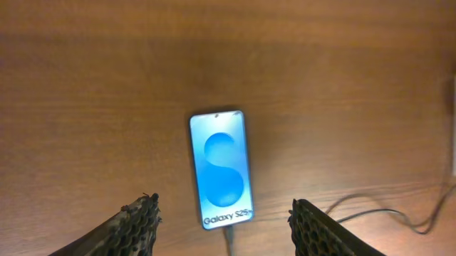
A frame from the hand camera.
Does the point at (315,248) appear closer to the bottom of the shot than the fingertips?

yes

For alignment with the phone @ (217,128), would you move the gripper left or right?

left

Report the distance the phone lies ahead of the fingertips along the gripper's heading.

0.206 metres

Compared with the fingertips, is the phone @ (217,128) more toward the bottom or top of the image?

top

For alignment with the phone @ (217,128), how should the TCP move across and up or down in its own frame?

left by 0.014 metres / down by 0.063 metres

